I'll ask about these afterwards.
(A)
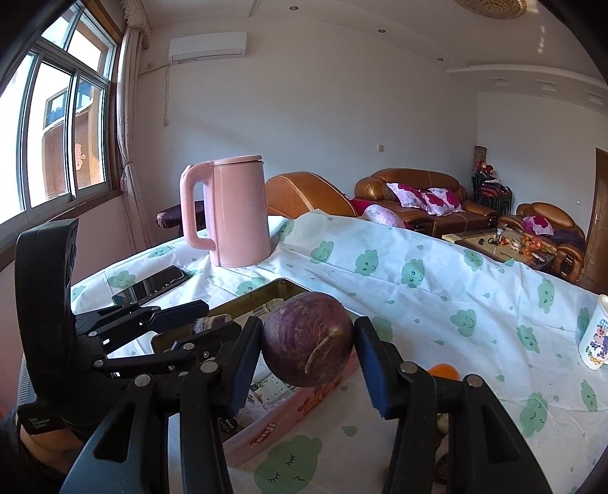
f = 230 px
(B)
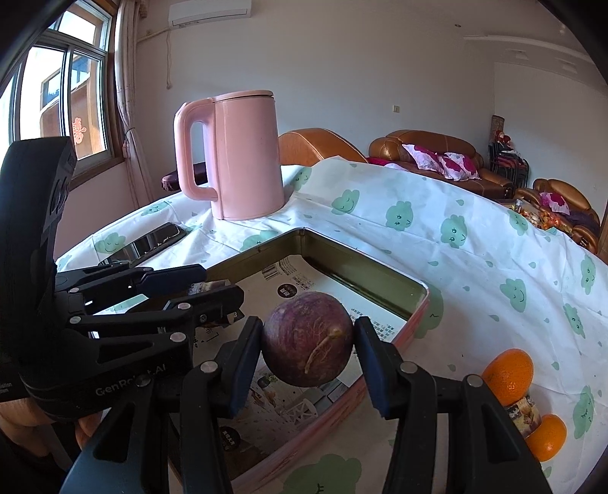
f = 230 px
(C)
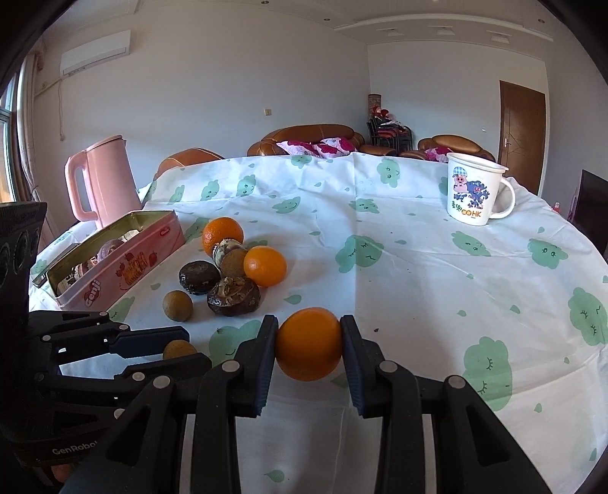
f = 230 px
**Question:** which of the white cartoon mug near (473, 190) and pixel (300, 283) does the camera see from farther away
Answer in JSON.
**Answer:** {"value": "white cartoon mug near (473, 190)"}

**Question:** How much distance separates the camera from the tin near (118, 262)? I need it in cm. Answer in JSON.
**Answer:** {"value_cm": 19.6}

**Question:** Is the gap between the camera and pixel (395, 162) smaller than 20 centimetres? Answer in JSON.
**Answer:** {"value": false}

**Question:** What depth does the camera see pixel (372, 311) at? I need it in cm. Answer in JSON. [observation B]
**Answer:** {"value_cm": 20.0}

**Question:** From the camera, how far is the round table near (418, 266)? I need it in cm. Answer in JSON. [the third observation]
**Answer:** {"value_cm": 21.1}

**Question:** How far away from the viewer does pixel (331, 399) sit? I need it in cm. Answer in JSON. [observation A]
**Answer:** {"value_cm": 19.8}

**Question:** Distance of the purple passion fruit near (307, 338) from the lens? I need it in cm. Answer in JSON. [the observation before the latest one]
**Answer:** {"value_cm": 9.5}

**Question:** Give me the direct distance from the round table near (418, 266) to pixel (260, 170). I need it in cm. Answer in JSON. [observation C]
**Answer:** {"value_cm": 37.9}

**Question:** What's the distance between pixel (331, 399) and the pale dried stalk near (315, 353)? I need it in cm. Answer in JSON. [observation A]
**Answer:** {"value_cm": 14.3}

